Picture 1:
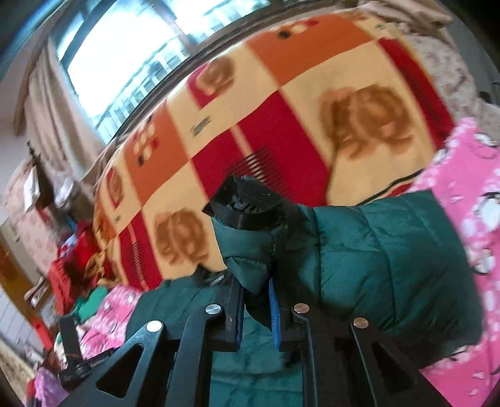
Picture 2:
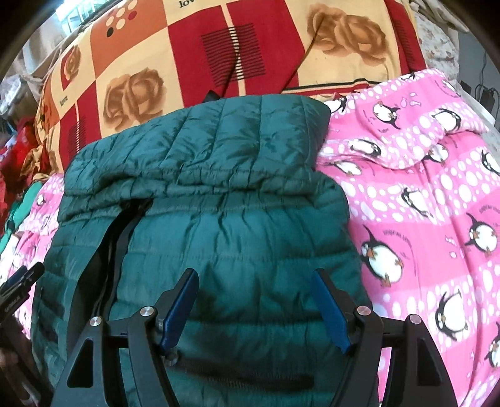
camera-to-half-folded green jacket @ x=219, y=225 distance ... 16.1 cm
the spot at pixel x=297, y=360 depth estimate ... 9.1 cm
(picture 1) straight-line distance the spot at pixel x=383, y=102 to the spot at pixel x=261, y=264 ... 37.4 cm
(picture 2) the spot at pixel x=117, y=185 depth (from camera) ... 18.9 cm
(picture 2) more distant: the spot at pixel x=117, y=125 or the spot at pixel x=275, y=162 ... The spot at pixel x=117, y=125
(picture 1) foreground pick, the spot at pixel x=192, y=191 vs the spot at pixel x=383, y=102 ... The spot at pixel x=383, y=102
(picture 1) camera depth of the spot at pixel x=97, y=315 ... 48.1 cm
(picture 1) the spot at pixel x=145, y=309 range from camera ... 35.6 cm
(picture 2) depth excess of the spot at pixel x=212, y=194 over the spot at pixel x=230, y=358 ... 9.1 cm
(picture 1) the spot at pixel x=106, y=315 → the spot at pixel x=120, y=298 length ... 9.8 cm
